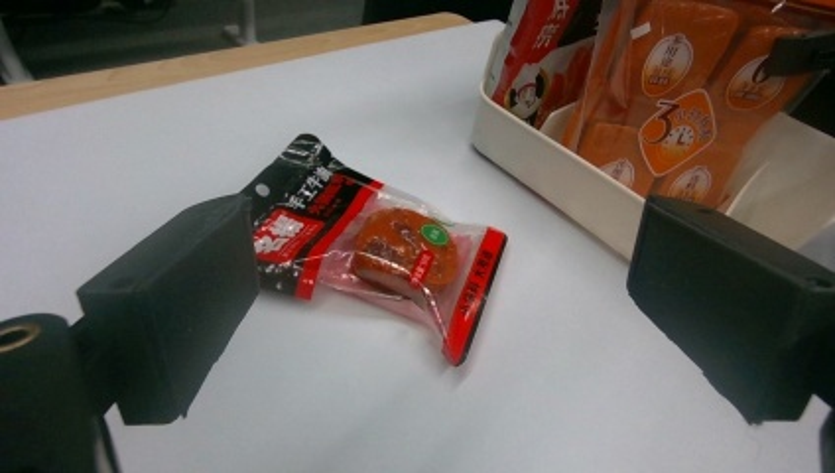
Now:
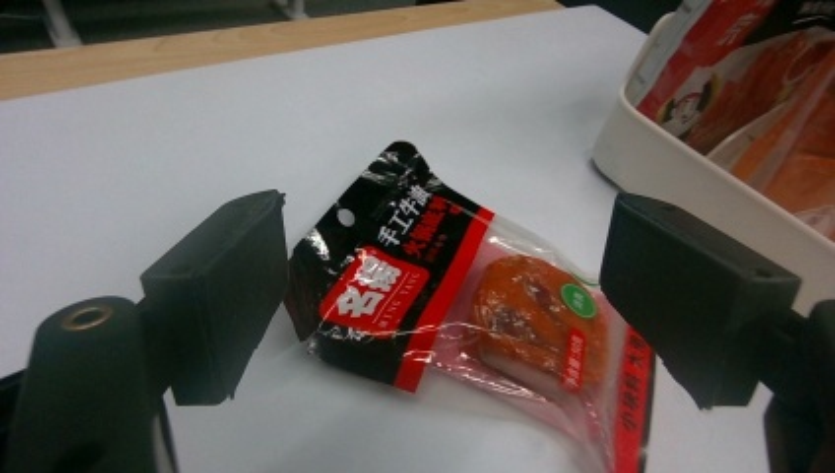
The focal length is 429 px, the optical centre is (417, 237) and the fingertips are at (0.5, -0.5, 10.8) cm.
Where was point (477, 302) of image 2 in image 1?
[357, 240]
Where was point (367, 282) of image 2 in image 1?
[277, 232]
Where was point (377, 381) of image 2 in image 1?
[284, 295]
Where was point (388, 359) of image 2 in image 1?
[289, 278]
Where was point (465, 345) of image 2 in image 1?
[346, 266]
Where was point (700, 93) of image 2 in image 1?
[534, 83]
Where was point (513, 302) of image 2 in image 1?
[382, 236]
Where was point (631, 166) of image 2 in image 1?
[495, 144]
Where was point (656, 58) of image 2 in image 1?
[499, 59]
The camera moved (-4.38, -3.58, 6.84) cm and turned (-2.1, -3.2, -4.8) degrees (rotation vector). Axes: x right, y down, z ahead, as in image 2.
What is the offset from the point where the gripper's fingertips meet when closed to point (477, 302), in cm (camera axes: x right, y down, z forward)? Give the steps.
Same point in image 1: (357, 240)
Lens distortion: small
With the camera's turn undone = (357, 240) rotated by (2.1, 3.2, 4.8) degrees = (382, 220)
Parallax in x = 382 - 477 = -95 px
Pixels from centre = 382 - 417 = -35 px
Depth = (focal length * move right - pixels from centre * move ahead) / parallax = (429 * (-4.38) - (-35) * 6.84) / (-95) = (-1879.02 - (-239.4)) / (-95) = -1639.62 / (-95) = 17.3 cm
Right of the camera = (x - centre x) * depth / focal length = (477 - 417) * 17.3 / 429 = 2.4 cm
Down from the camera = (y - centre y) * depth / focal length = (302 - 237) * 17.3 / 429 = 2.6 cm
Offset = (right, down, depth) - fingertips = (2.4, 2.6, 17.3) - (0.5, -0.5, 10.8) = (1.9, 3.1, 6.5) cm
Between the fingers? no
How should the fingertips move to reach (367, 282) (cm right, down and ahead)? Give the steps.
Same point in image 1: (277, 232)
Lens distortion: small
With the camera's turn undone = (277, 232) rotated by (2.1, 3.2, 4.8) degrees = (304, 206)
Parallax in y = 206 - 282 = -76 px
Pixels from centre = 206 - 237 = -31 px
Depth = (focal length * move down - pixels from centre * move ahead) / parallax = (429 * (-3.58) - (-31) * 6.84) / (-76) = (-1535.82 - (-212.04)) / (-76) = -1323.78 / (-76) = 17.4 cm
Right of the camera = (x - centre x) * depth / focal length = (367 - 417) * 17.4 / 429 = -2.0 cm
Down from the camera = (y - centre y) * depth / focal length = (282 - 237) * 17.4 / 429 = 1.8 cm
Offset = (right, down, depth) - fingertips = (-2.0, 1.8, 17.4) - (0.5, -0.5, 10.8) = (-2.5, 2.3, 6.6) cm
Between the fingers? no
